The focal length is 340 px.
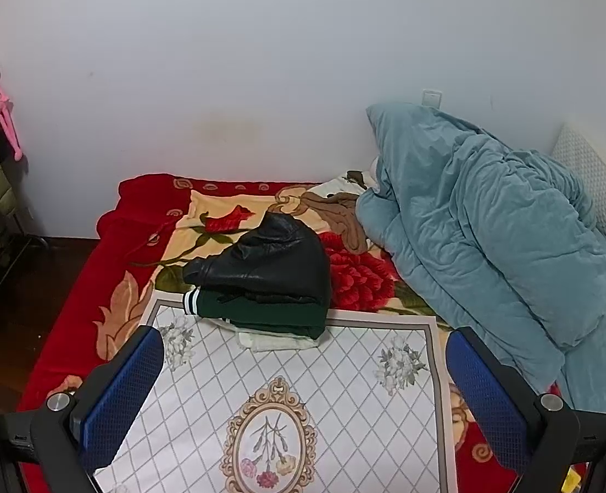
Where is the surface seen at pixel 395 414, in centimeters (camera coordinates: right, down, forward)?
(19.9, 36.5, 65.9)

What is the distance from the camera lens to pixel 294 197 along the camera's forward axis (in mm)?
1270

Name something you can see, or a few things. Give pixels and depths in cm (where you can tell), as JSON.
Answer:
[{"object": "red floral blanket", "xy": [126, 210], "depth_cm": 119.5}, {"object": "black leather jacket", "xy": [274, 265], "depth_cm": 82.4}, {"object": "bunched teal quilt", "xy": [488, 237]}, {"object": "folded dark green garment", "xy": [263, 315], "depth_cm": 73.5}, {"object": "white diamond-patterned mat", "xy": [307, 386], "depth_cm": 71.6}]

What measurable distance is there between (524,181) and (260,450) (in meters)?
0.846

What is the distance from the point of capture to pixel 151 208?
1.209 metres

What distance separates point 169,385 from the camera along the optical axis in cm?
70.7

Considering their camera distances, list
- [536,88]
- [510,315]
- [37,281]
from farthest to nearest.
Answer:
[37,281]
[536,88]
[510,315]

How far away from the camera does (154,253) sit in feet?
3.390

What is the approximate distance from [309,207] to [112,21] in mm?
1028

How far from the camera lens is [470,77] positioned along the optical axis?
100.7cm

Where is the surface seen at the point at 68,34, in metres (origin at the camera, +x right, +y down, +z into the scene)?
(-0.922, -0.808, 0.897)

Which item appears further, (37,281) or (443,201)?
(37,281)

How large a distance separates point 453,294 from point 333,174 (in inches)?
28.16

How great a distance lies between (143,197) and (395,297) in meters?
1.008

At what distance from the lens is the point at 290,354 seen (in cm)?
77.5

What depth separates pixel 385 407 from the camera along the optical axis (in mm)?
671

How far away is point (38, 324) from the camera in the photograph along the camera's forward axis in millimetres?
1237
